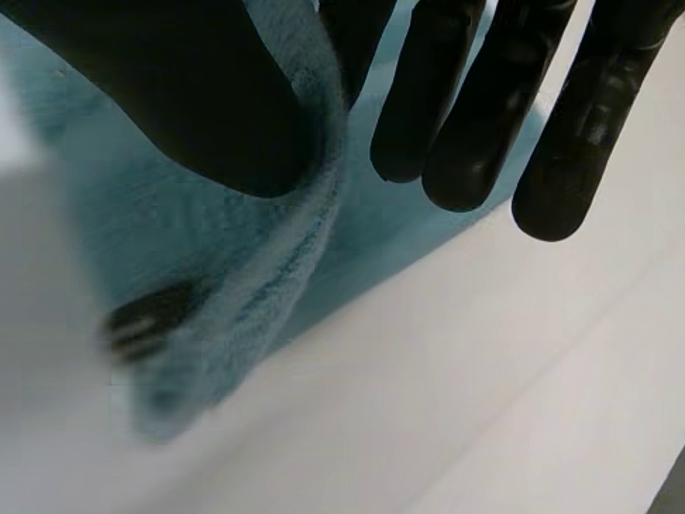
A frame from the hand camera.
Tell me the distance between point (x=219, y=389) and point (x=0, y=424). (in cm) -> Straight line: 6.8 cm.
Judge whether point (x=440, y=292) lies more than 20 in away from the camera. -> no
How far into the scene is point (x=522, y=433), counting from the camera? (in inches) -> Maybe 12.0 in.
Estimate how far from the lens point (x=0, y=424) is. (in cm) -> Estimated at 17.8 cm.
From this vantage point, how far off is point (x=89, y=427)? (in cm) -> Depth: 19.0 cm.
